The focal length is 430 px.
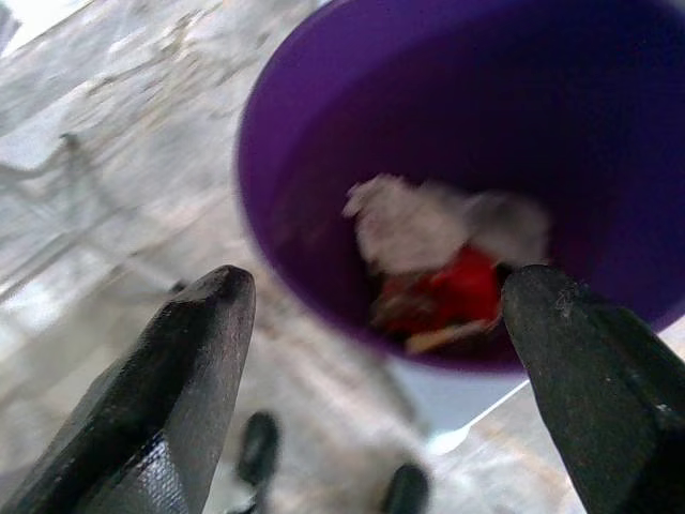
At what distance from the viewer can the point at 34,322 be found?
96.8cm

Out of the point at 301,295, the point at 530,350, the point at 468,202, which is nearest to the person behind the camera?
the point at 530,350

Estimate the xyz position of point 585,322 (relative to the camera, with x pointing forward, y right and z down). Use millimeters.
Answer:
(72, 40, 12)

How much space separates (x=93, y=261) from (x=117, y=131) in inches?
13.95

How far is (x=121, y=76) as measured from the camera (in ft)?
3.89

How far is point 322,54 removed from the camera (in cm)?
32.3

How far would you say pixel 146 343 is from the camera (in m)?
0.07

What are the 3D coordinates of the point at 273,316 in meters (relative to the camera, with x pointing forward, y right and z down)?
(0.856, -0.140, 0.130)

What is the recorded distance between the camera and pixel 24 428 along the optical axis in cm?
88.3

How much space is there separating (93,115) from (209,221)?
1.647ft

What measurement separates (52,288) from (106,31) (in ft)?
2.54

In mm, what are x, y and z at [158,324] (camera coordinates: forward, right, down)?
(71, -30, 12)

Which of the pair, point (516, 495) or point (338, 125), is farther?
point (516, 495)

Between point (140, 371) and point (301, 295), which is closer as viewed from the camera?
point (140, 371)

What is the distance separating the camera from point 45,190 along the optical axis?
3.618ft

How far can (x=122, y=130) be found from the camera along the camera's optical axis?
111.6 cm

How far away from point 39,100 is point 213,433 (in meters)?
1.48

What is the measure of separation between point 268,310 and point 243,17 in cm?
82.9

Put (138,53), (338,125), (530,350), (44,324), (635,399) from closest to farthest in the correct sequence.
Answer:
(635,399)
(530,350)
(338,125)
(44,324)
(138,53)

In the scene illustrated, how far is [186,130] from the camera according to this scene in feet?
3.55

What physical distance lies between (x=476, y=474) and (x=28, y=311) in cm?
99.7

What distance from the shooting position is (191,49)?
3.868 feet

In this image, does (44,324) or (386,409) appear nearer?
(386,409)
